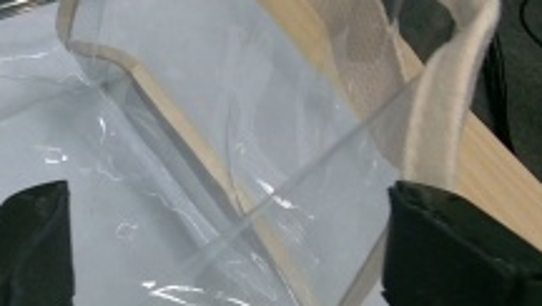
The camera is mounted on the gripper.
Prompt: Please report the distance between the lens and the spot at (31,229). Answer in centimeters. Round it. Say it as you would aloud.
Response: seven centimetres

Prompt: How far off is the spot at (239,61) from whoever took this picture (centimeters)? Round it. Say it as you would aloud.
Response: thirty-seven centimetres

Prompt: does the camera sit more than 20 centimetres from the spot at (28,79)
Response: yes

Prompt: Work out how far the spot at (272,109) is from the camera's viewpoint. Answer in centimeters. Round it. Say it as you would aloud.
Response: thirty-six centimetres

Prompt: Give me the depth of the spot at (498,106). Answer in centimeters. Round it. Say it as you would aloud.
Response: one hundred thirty-two centimetres

Prompt: What depth would a depth sensor at the camera report for the spot at (538,61) (centimeters)? Round it. Say it as you would aloud.
Response: one hundred forty-two centimetres

Prompt: Estimate the camera's range to the spot at (144,199). Answer in centimeters. Round it. Say it as you would aloud.
Response: thirty centimetres

